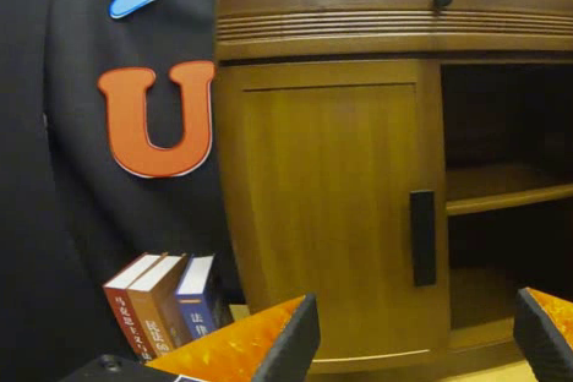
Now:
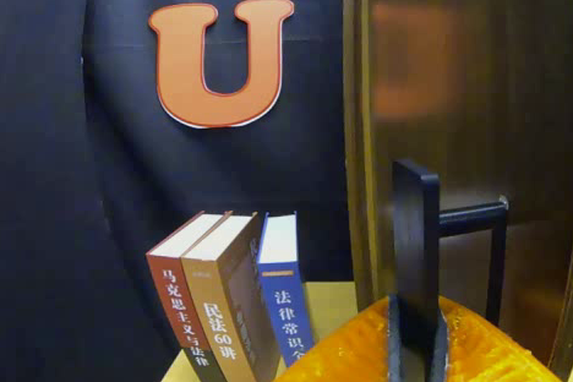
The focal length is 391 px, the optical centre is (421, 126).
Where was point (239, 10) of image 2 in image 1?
[173, 73]
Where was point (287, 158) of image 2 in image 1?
[221, 201]
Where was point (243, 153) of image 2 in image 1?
[186, 199]
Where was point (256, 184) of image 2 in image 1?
[200, 225]
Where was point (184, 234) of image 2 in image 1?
[130, 270]
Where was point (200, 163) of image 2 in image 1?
[152, 208]
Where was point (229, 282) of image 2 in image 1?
[161, 306]
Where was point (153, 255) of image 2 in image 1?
[108, 286]
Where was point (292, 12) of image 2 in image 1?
[215, 75]
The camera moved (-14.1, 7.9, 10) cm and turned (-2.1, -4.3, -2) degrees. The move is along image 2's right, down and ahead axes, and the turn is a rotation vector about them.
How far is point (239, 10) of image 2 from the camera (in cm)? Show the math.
In image 1: (173, 73)
Lens distortion: too large to triangulate
Depth by eye ≈ 70.3 cm
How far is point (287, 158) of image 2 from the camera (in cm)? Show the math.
In image 1: (221, 201)
Lens distortion: too large to triangulate
Depth by eye ≈ 75.9 cm
